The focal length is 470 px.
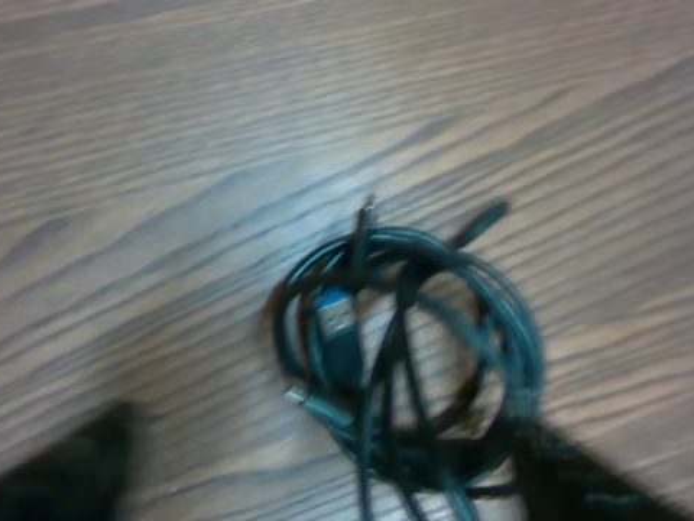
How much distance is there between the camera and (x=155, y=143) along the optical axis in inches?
8.10

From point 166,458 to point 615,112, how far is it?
27.8 cm

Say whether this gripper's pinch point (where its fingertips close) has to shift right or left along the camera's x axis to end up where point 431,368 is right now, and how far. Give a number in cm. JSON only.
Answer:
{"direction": "right", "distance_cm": 4.3}

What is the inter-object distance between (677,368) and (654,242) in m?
0.065

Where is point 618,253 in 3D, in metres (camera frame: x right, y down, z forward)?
(0.138, -0.003, 0.244)

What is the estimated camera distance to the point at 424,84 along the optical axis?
0.770 feet

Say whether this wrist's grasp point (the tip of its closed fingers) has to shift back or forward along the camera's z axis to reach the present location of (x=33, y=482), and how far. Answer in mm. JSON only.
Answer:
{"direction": "back", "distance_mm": 35}

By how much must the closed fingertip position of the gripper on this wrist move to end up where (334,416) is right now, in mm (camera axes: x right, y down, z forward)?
(0, 26, 85)

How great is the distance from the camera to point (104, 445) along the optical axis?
0.253ft

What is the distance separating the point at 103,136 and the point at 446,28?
174 millimetres

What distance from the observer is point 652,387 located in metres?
0.239

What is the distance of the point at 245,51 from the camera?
21.9 cm

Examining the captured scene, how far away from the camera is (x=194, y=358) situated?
198 millimetres

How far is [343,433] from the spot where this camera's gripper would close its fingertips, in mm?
102

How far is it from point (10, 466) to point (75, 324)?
6.0 cm

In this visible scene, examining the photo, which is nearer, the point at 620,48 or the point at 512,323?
the point at 512,323

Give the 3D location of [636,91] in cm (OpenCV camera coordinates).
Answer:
(15.7, -9.1, 25.9)

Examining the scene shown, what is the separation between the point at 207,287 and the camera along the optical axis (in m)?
0.203

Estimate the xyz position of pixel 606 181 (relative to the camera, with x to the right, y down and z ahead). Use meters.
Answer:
(0.135, -0.041, 0.248)

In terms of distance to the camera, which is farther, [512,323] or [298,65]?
[298,65]

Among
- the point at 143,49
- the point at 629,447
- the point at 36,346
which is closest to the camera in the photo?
the point at 36,346

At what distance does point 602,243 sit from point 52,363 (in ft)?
0.860

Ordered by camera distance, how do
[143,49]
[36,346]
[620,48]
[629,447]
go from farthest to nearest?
[620,48], [629,447], [143,49], [36,346]

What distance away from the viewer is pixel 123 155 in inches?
7.97

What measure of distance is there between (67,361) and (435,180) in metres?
0.182

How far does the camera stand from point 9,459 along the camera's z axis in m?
0.180

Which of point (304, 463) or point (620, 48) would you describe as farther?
point (620, 48)
